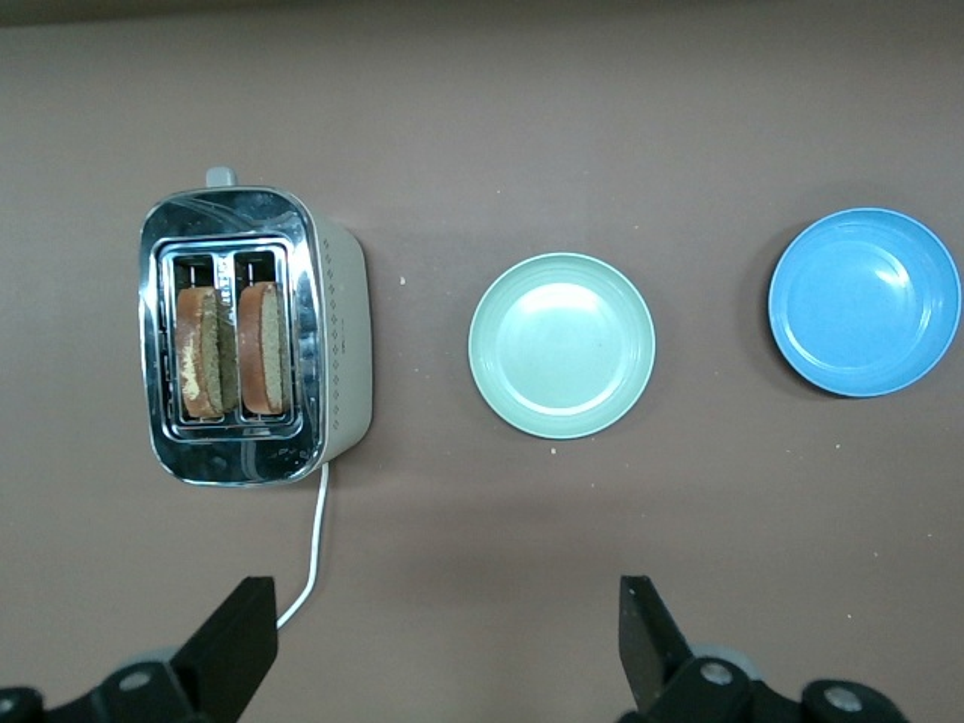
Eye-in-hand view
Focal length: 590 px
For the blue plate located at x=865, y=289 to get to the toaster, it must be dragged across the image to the left.
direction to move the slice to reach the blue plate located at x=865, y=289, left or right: right
